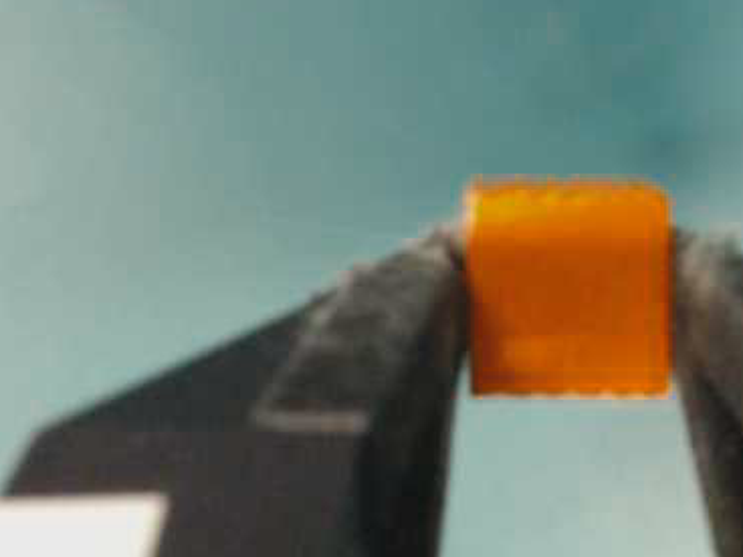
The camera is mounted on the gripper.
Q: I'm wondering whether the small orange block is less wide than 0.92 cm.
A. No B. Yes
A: A.
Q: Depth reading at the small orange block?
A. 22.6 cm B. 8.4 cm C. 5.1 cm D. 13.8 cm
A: D.
